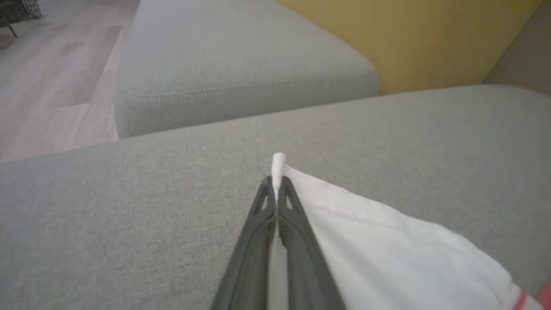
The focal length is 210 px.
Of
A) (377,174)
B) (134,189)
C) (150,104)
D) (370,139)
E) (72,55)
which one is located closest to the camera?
(134,189)

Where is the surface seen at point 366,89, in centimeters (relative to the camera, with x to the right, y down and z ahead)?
(20.2, -17.0, 47.0)

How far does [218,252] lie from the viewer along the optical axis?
122 millimetres

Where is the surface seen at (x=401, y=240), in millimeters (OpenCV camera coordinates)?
(70, 42, 116)

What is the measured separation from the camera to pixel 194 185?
0.156 metres

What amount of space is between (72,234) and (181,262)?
76mm

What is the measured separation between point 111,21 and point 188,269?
2.348 meters

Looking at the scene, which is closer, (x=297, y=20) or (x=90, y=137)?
(x=297, y=20)

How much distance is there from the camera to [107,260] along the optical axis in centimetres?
11.6

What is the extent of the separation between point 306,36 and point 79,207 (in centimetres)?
52.5

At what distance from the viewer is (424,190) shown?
6.36 inches

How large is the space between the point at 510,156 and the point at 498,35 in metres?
0.444

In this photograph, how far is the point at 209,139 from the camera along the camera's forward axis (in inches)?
7.81

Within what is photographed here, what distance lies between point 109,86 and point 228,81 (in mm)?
934

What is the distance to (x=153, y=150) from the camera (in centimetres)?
18.5

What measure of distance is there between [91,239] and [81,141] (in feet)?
2.622

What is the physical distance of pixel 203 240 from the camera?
12.7 cm

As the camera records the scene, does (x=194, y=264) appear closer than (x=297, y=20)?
Yes

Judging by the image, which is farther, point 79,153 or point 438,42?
point 438,42

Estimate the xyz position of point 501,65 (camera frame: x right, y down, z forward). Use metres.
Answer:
(0.589, -0.261, 0.516)

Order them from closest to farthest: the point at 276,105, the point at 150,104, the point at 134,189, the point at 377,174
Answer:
the point at 134,189
the point at 377,174
the point at 150,104
the point at 276,105

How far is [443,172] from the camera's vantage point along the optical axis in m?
0.177

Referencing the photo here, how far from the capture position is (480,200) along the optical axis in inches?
6.21
